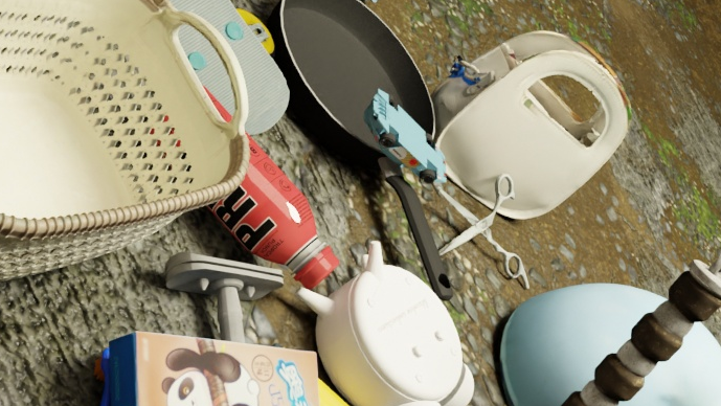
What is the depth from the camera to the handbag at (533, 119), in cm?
104.3
